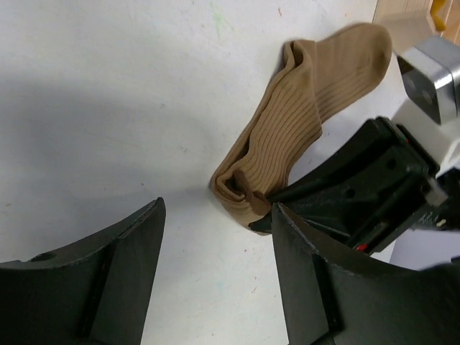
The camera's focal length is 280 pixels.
> Is the tool tip left of the tan-brown sock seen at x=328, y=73? (yes/no)
yes
> How far away along the pointing direction is the tan-brown sock from the gripper fingertips, in cm? Roughly is fine. Answer in a sentence.
Measured along the approach axis, the fingertips are short of the tan-brown sock by 17 centimeters.
